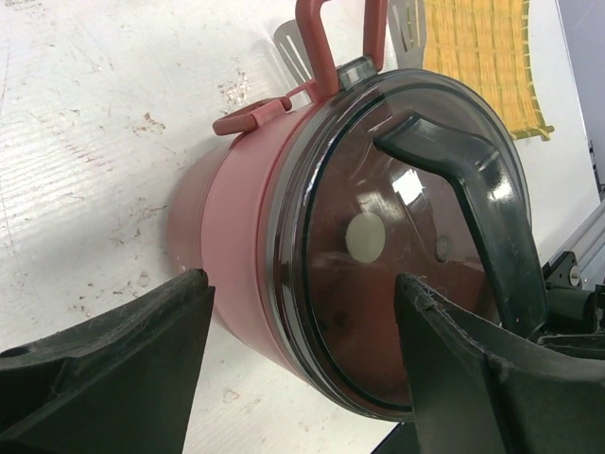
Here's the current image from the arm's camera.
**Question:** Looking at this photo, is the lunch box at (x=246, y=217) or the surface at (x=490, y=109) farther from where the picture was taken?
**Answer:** surface at (x=490, y=109)

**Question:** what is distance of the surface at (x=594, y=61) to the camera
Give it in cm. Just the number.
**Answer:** 61.4

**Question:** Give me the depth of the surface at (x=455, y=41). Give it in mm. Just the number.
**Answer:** 437

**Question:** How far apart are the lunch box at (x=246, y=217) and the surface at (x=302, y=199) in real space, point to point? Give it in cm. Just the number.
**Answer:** 3.2

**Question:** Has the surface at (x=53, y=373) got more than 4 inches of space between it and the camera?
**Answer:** no

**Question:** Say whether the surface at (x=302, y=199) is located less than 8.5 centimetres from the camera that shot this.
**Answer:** no

